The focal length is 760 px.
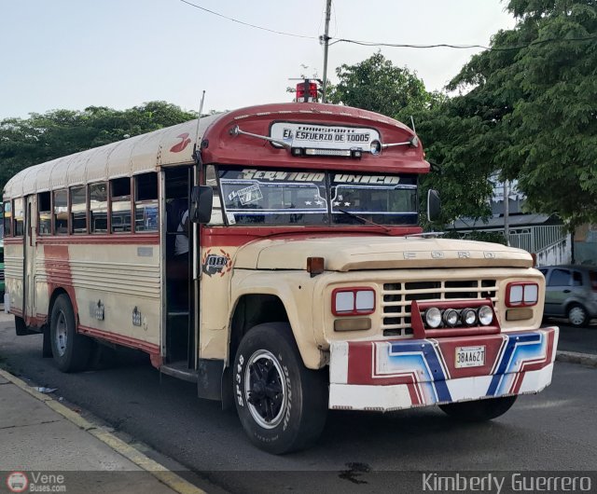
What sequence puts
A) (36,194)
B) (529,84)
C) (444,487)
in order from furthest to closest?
(529,84) → (36,194) → (444,487)

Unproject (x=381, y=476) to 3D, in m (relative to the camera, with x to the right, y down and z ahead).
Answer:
(0.57, 1.60, 5.28)

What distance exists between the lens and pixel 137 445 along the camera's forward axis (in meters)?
6.17

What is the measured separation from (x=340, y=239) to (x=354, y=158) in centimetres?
113

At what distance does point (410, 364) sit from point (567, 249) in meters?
25.1

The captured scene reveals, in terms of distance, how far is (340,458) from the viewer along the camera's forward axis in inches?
225

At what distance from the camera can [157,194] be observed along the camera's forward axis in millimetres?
7305

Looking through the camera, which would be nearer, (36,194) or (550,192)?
(36,194)

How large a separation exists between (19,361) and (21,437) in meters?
5.27

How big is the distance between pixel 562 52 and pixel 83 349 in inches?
380

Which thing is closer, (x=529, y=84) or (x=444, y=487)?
(x=444, y=487)

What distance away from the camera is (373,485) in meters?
5.11

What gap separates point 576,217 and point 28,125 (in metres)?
29.1

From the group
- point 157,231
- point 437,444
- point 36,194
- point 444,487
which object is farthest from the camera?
point 36,194

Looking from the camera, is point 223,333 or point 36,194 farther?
point 36,194

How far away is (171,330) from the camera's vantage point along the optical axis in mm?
7289

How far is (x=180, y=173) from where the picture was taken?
731cm

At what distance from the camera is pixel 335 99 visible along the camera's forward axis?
27969 mm

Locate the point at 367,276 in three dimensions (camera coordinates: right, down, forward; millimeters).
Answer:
(478, 205, 5293)

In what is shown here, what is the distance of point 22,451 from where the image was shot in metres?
5.66

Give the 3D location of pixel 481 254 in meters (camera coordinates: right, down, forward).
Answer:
(1.39, 0.06, 5.76)

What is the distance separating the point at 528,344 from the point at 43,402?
4.52 m

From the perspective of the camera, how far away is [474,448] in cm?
591
